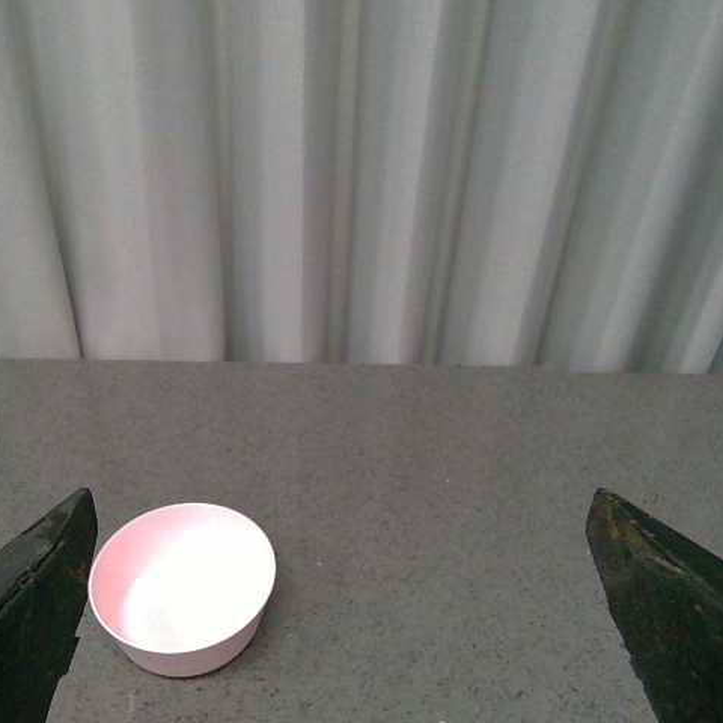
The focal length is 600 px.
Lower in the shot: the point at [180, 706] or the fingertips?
the point at [180, 706]
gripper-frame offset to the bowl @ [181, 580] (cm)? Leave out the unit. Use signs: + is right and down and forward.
(-8.2, 28.6, 22.7)
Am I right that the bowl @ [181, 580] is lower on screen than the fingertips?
yes
